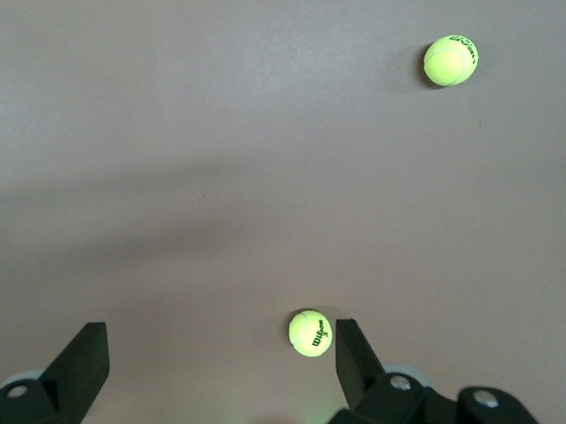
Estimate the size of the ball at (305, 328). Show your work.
Actual size ≈ 6.9 cm
Edges: (293, 316), (327, 349)
Size in pixels = √((327 − 293)² + (349 − 316)²) = 47 px
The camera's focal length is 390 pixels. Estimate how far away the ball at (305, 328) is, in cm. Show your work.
Depth = focal length × actual size ÷ size in pixels = 390 × 6.9 ÷ 47 = 57.3 cm
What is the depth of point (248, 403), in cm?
67.6
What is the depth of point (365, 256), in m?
0.62
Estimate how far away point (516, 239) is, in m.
0.61
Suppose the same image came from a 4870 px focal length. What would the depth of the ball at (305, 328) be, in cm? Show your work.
Depth = focal length × actual size ÷ size in pixels = 4870 × 6.9 ÷ 47 = 715.0 cm
